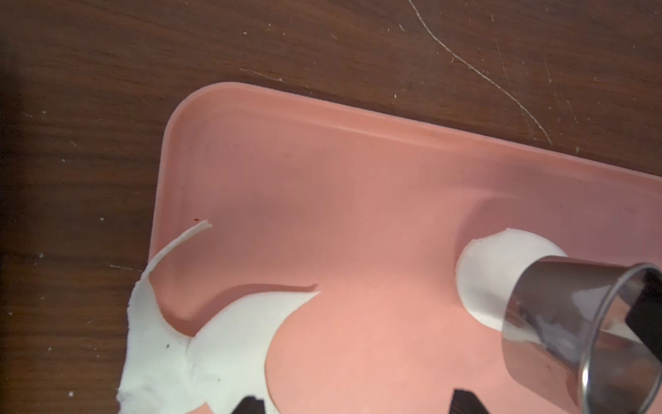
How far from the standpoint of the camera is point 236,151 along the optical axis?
7.21 inches

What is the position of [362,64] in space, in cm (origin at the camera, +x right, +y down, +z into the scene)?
(2.0, -8.4, 20.7)

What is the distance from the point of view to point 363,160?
0.658 ft

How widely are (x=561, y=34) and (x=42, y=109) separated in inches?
13.49

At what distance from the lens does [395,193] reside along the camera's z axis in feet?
0.670

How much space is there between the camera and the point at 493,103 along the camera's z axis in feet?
0.753

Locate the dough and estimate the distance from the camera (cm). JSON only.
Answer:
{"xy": [199, 356], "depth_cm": 16.2}

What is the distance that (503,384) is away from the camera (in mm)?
212

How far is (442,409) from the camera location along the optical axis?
200 millimetres

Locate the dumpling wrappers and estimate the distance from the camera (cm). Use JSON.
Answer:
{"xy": [495, 275], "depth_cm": 18.3}

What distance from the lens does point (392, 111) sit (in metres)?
0.210

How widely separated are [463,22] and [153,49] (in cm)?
20.0

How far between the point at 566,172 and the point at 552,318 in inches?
5.58

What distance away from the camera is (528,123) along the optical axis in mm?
236

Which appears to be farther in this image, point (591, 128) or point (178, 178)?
point (591, 128)

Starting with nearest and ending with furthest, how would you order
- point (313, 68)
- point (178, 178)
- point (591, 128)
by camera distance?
point (178, 178) → point (313, 68) → point (591, 128)

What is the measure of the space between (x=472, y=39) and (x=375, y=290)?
179 millimetres

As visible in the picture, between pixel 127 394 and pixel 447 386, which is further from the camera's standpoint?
pixel 447 386

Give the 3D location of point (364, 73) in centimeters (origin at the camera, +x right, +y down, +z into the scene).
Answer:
(2.2, -7.9, 20.7)
